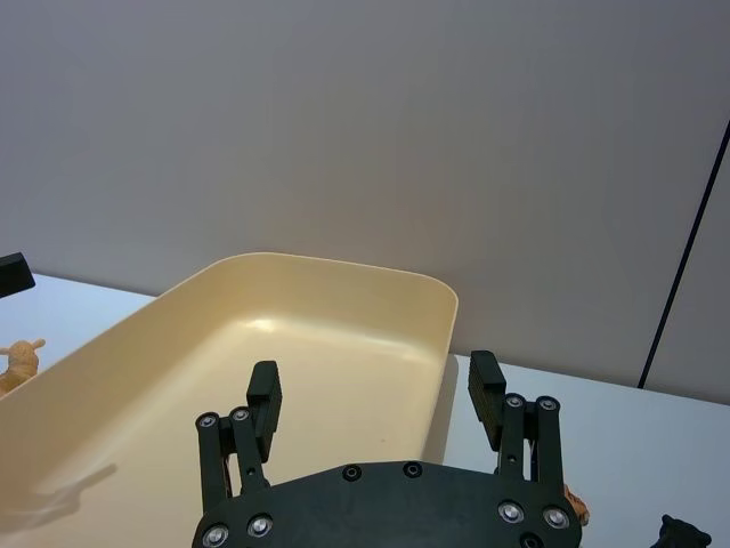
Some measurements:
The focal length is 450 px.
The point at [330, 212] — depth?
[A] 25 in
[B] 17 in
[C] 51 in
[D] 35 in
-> B
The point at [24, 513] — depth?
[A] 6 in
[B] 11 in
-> B
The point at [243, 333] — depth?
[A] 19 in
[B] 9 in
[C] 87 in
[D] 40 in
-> A
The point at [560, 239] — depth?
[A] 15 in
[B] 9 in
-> A
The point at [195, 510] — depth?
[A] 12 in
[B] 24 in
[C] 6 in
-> A
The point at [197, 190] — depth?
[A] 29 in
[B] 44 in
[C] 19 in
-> C
